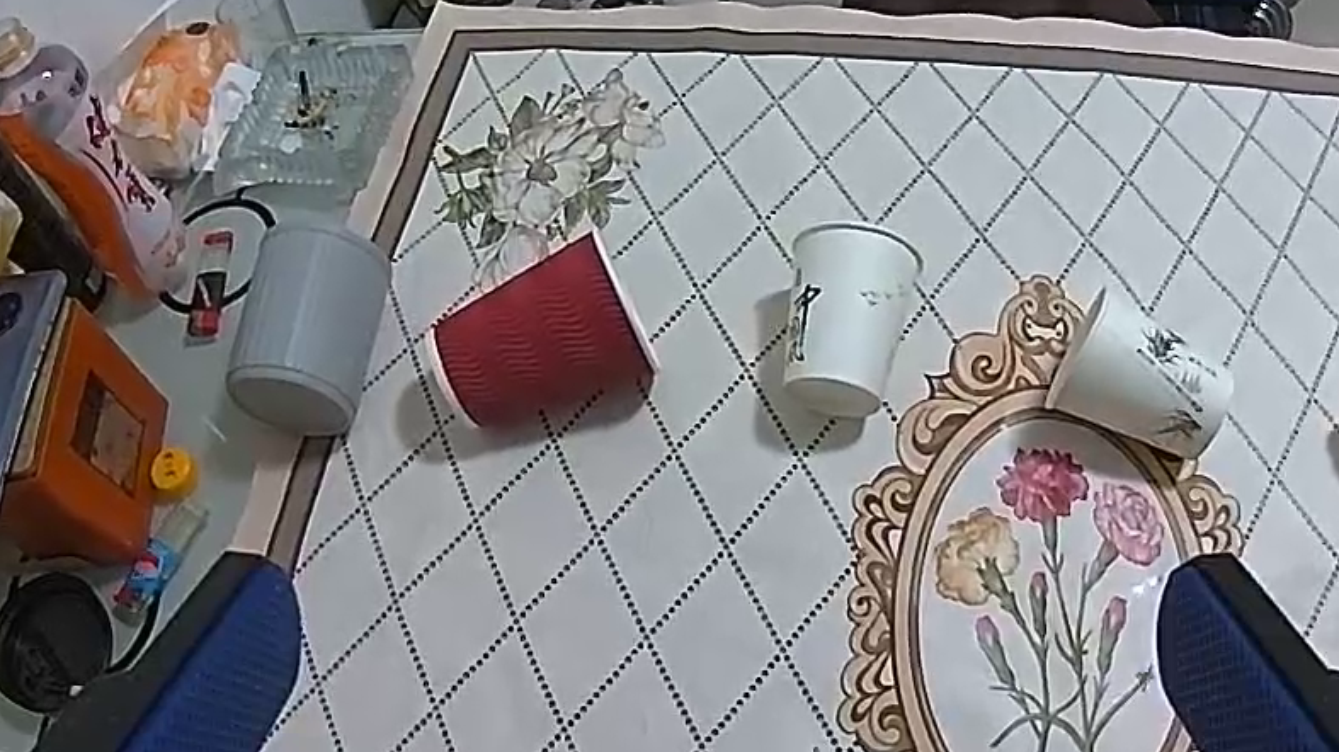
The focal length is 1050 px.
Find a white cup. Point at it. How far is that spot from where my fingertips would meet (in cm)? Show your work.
Where the fingertips would meet: at (720, 524), depth: about 13.1 cm
White cup: at (843, 319), depth: about 54.6 cm
Forward = object depth - fingertip depth = 54.6 - 13.1 = 41.5 cm
Right of the fingertips: about 6.4 cm
Down from the fingertips: about 0.0 cm
Total distance = sqrt(forward^2 + right^2 + down^2) = sqrt(41.5^2 + 6.4^2 + 0.0^2) = 42.0 cm
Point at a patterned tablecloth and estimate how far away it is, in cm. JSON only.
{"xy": [645, 632], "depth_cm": 50.8}
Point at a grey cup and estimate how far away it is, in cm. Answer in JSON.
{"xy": [308, 327], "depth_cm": 55.0}
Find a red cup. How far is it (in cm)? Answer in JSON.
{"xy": [540, 332], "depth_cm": 54.0}
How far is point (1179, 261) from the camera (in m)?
0.624
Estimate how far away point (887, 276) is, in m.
0.559
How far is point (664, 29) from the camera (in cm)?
78.3
